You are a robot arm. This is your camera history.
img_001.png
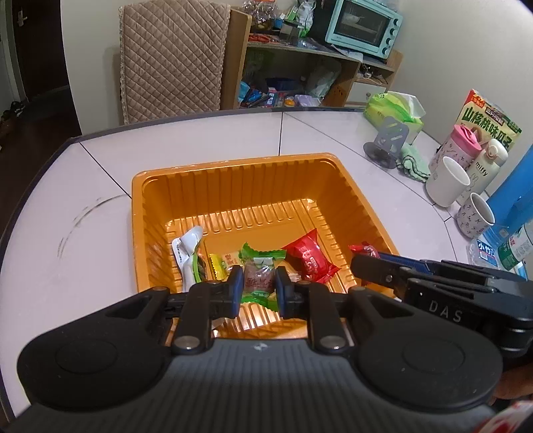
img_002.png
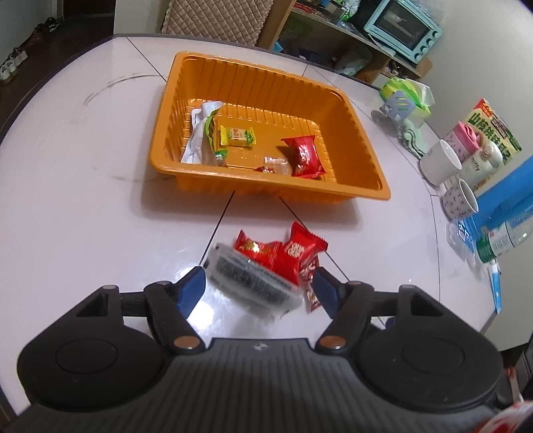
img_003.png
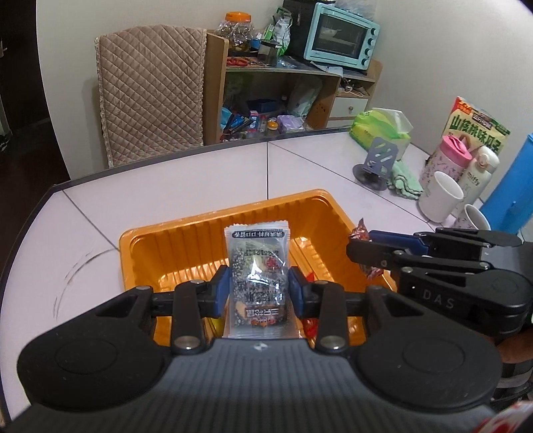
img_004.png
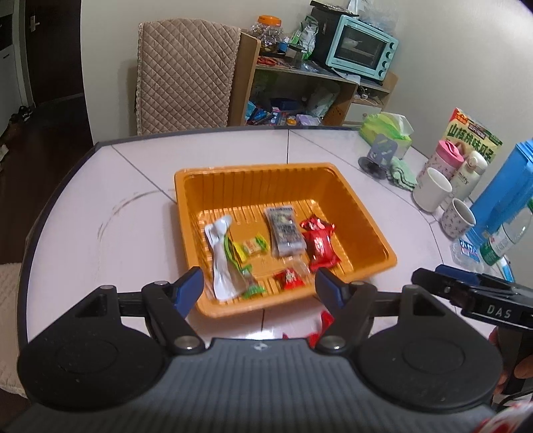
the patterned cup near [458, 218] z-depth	17.4 inches
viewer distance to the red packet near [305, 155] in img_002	12.3 inches
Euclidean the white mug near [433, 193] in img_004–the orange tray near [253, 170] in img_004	17.2 inches
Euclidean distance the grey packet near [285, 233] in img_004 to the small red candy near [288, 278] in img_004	2.8 inches
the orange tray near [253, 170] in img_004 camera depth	14.8 inches
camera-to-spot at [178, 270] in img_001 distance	10.6 inches
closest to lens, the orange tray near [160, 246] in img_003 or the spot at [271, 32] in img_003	the orange tray near [160, 246] in img_003
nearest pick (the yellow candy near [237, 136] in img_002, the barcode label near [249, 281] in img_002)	the barcode label
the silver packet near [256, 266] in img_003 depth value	6.0 inches
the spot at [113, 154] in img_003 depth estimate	35.5 inches
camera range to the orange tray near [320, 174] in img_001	13.7 inches
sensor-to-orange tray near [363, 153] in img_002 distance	12.5 inches
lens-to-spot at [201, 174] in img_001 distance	11.2 inches
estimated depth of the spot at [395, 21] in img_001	34.0 inches
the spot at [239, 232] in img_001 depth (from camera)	12.5 inches
